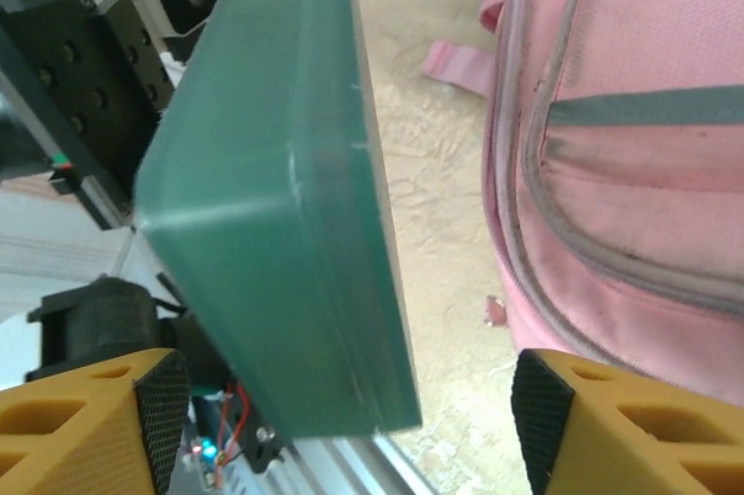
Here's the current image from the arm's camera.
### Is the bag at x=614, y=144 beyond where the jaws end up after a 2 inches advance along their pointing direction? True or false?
True.

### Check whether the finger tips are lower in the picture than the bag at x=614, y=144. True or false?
True.

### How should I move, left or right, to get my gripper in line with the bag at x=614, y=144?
Right.

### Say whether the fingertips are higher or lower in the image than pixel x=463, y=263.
Lower.

